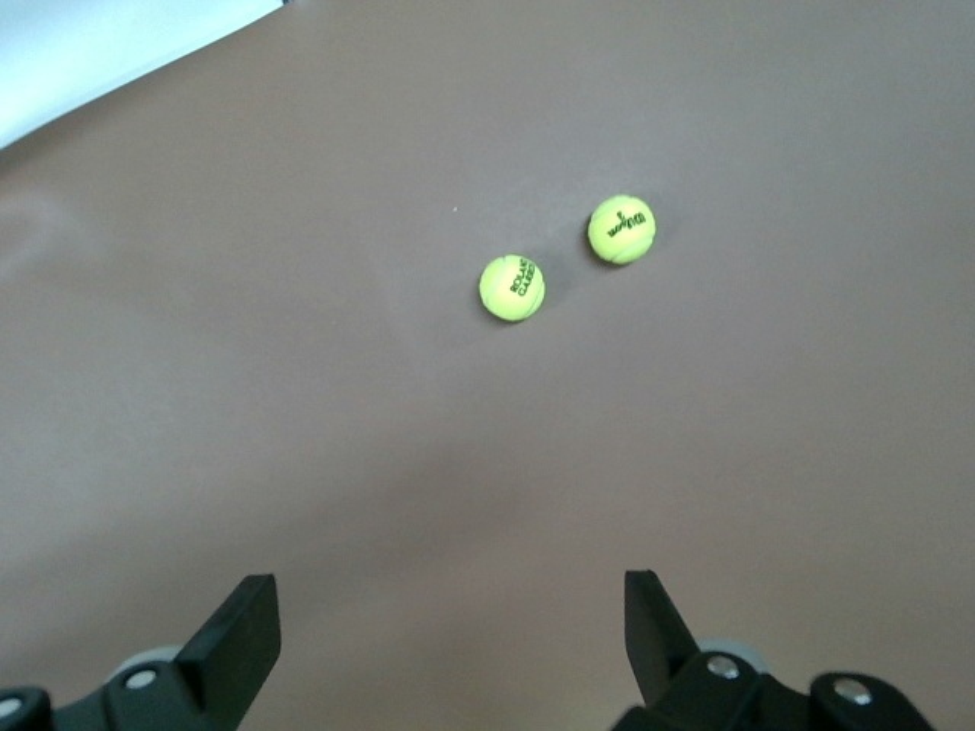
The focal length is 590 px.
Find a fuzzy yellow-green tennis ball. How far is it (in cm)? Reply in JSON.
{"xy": [620, 224], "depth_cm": 58.7}
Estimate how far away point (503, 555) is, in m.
0.688
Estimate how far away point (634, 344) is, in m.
0.661
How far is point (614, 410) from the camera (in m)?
0.669
